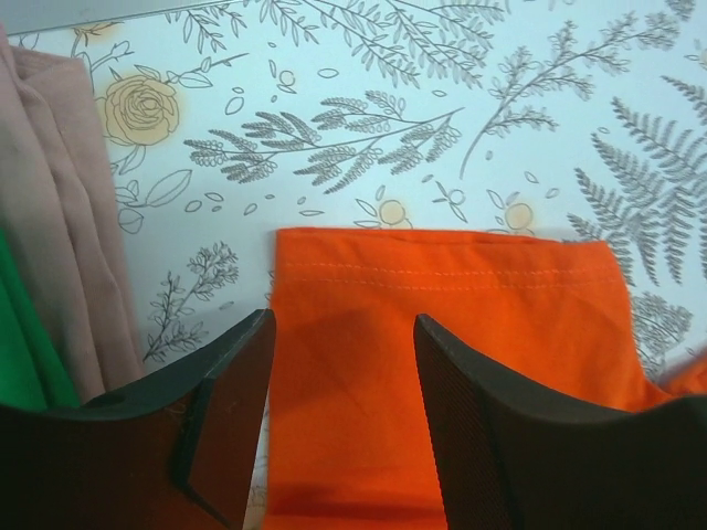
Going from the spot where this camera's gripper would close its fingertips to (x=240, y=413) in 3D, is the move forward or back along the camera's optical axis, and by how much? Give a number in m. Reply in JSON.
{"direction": "back", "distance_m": 0.043}

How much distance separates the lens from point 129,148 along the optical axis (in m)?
0.162

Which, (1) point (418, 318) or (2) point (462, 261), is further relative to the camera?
(2) point (462, 261)

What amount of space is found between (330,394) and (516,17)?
0.591 feet

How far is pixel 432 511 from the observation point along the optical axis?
0.184 metres

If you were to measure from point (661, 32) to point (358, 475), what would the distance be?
0.242 meters

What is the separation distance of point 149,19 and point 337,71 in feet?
0.240

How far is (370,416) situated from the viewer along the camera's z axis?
0.179m

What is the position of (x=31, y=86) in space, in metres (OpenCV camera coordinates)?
(-0.106, -0.062, 0.145)

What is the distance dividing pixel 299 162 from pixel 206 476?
0.122 meters

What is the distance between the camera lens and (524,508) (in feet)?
0.207

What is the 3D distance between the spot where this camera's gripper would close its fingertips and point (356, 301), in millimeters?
28

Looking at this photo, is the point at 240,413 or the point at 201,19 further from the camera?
the point at 201,19

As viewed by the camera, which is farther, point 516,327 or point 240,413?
point 516,327

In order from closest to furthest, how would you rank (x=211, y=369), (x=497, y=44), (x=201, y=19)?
(x=211, y=369) → (x=201, y=19) → (x=497, y=44)

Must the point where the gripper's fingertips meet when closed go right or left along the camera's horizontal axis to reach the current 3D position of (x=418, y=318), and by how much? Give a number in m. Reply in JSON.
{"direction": "right", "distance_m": 0.026}

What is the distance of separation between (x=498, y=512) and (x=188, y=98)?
0.165 metres

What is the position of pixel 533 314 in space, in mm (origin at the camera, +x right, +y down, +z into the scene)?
(81, 20, 187)

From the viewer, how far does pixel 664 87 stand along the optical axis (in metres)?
0.200

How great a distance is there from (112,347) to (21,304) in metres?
0.036

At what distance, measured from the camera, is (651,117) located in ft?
0.655

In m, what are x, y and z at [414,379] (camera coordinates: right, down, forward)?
(0.029, 0.046, 0.182)

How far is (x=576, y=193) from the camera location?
0.637 ft

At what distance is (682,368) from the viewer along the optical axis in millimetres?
208

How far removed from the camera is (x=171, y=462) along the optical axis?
6.6 centimetres

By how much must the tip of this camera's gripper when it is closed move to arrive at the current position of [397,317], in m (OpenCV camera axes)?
(0.023, 0.002, 0.029)

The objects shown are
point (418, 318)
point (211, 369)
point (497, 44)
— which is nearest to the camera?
point (211, 369)
